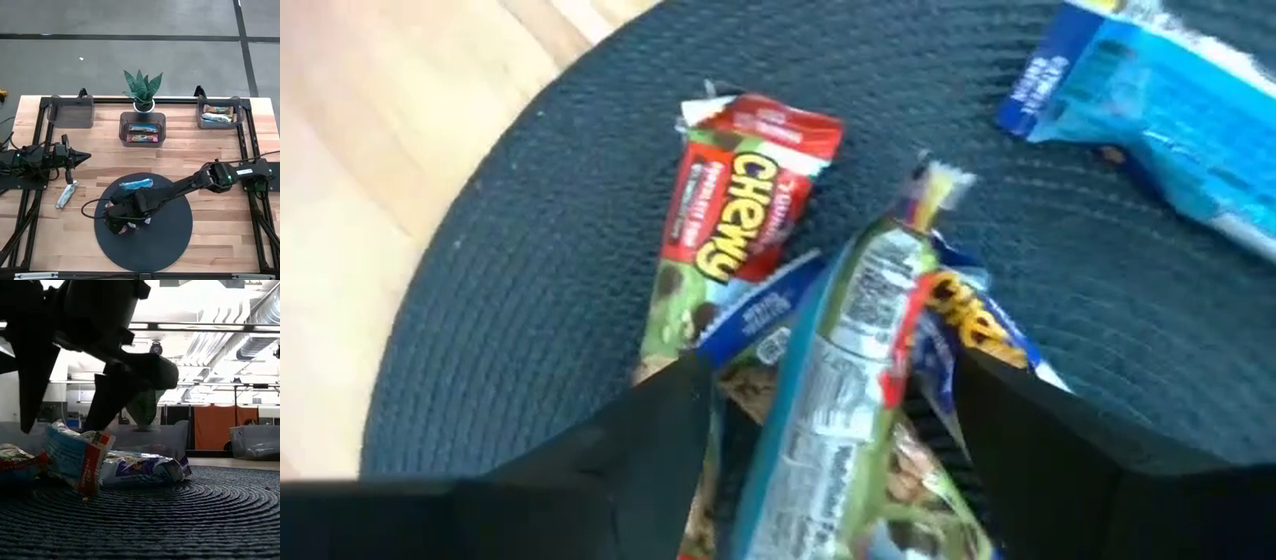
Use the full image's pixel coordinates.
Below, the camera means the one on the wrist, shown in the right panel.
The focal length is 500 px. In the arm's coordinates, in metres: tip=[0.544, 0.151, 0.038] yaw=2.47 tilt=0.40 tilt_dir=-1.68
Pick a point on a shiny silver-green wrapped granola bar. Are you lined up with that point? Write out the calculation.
Shiny silver-green wrapped granola bar: at (868, 350)
Going straight down, the gripper lands at: (834, 367)
Gap right in the image ≈ 0.008 m
Gap up in the image ≈ 0.005 m
Image right, in the arm's axes = (cos(yaw), sin(yaw)) = (cos(2.47), sin(2.47)) = (-0.783, 0.622)
Image up, in the arm's axes = (-sin(yaw), cos(yaw)) = (-0.622, -0.783)
Move = gap right * image right + gap up * image up = 0.008 * (-0.783, 0.622) + 0.005 * (-0.622, -0.783) = (-0.009, 0.001) m
Target = tip + move = (0.544, 0.151) + (-0.009, 0.001) = (0.535, 0.152) m
Length of the move = sqrt((-0.009)^2 + 0.001^2) = 0.009 m
Lined up (within 0.02 m)? 0.009 < 0.02, so yes
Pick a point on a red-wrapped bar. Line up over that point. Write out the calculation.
Red-wrapped bar: at (732, 211)
Going straight down, the gripper lands at: (834, 367)
Gap right in the image ≈ -0.028 m
Gap up in the image ≈ 0.035 m
Image right, in the arm's axes = (cos(yaw), sin(yaw)) = (cos(2.47), sin(2.47)) = (-0.783, 0.622)
Image up, in the arm's axes = (-sin(yaw), cos(yaw)) = (-0.622, -0.783)
Move = gap right * image right + gap up * image up = -0.028 * (-0.783, 0.622) + 0.035 * (-0.622, -0.783) = (0.000, -0.045) m
Target = tip + move = (0.544, 0.151) + (0.000, -0.045) = (0.544, 0.106) m
Length of the move = sqrt(0.000^2 + (-0.045)^2) = 0.045 m
Lined up to begin with (within 0.02 m)? 0.045 >= 0.02, so no
